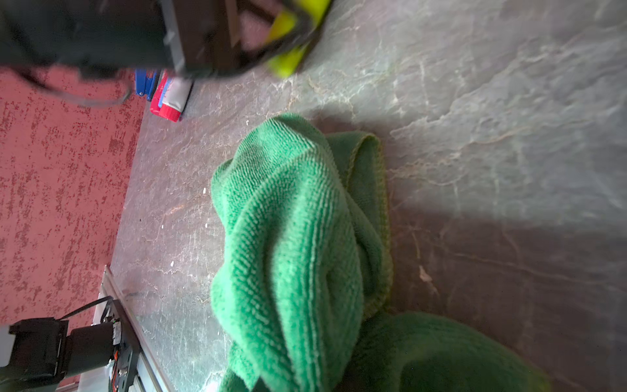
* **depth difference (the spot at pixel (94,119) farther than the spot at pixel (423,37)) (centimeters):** 47.1
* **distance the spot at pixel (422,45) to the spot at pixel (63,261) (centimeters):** 87.0
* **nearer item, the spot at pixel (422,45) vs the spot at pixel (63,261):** spot at pixel (422,45)
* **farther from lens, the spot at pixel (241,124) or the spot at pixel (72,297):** spot at pixel (72,297)
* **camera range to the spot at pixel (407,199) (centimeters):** 11.7
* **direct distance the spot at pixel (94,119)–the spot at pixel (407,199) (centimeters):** 82.0
